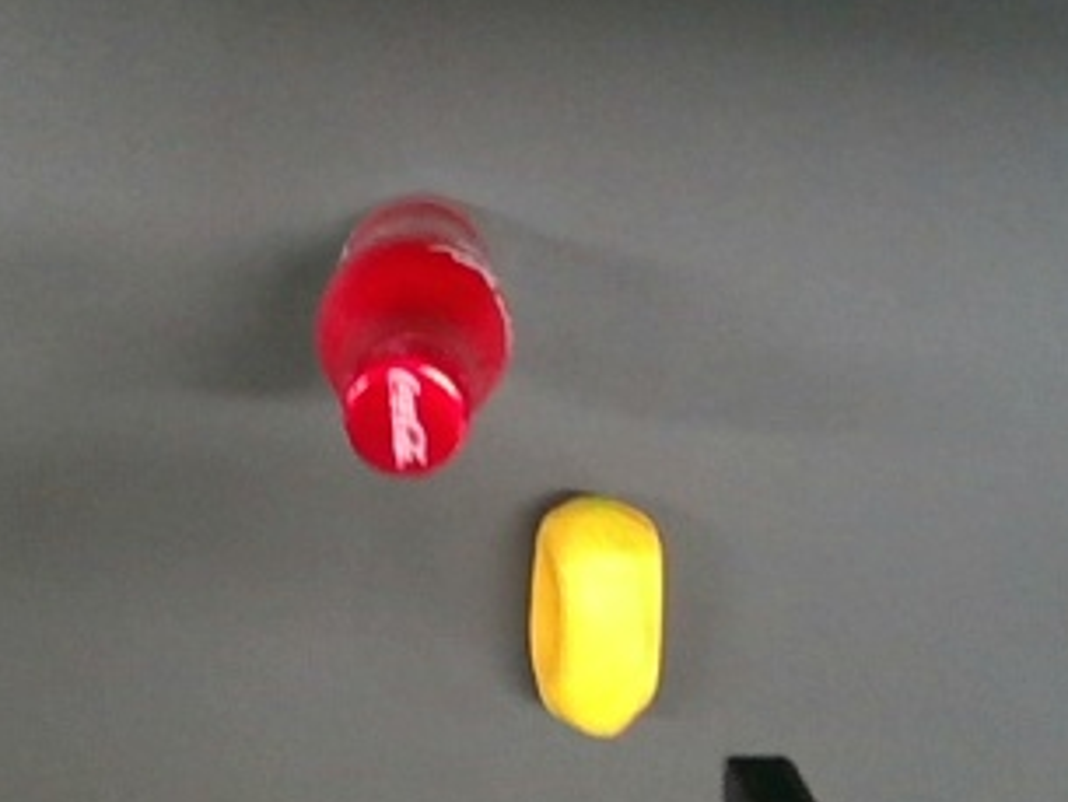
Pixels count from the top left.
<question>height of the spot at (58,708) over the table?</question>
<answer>Its height is 0.0 cm.</answer>
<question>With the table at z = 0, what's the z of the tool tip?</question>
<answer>I'd estimate 31.8 cm.</answer>
